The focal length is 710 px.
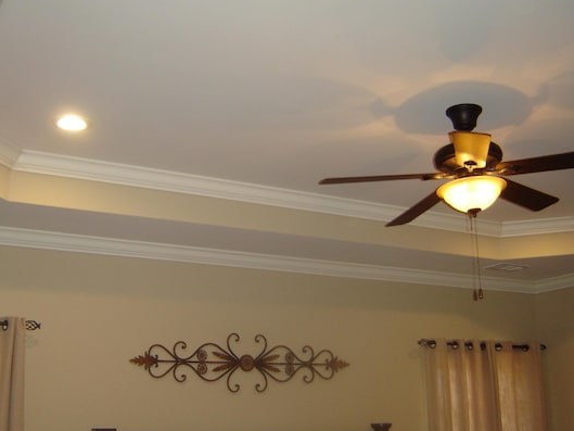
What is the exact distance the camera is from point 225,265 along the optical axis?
432 centimetres

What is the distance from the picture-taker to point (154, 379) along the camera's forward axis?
3.95 m

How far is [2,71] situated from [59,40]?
1.11 feet

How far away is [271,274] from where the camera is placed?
14.7 feet

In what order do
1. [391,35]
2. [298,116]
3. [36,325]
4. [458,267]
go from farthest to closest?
[458,267], [36,325], [298,116], [391,35]

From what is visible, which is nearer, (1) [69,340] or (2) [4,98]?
(2) [4,98]

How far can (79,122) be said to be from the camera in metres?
3.05

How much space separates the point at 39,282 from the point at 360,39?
7.50ft

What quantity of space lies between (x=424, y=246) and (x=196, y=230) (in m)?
1.44

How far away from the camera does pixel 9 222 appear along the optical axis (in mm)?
3648

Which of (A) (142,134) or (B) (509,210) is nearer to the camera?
(A) (142,134)

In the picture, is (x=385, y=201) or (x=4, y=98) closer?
(x=4, y=98)

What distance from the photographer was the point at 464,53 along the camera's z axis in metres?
2.56

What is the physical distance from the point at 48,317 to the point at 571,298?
362cm

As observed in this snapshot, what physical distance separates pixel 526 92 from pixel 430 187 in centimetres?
114

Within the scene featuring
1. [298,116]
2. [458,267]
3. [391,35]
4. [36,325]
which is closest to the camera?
[391,35]

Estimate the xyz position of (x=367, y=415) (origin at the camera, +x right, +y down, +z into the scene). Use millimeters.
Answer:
(516, 1283, 4537)

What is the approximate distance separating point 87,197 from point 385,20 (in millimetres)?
1823

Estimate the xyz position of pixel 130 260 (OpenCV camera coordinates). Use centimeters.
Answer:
(-89, 25, 407)

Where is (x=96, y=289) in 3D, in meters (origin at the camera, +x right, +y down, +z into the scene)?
(-1.06, 0.41, 3.94)

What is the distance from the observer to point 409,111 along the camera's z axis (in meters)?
3.00

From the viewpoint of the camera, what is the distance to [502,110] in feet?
9.86

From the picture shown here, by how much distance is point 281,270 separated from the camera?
14.8 feet
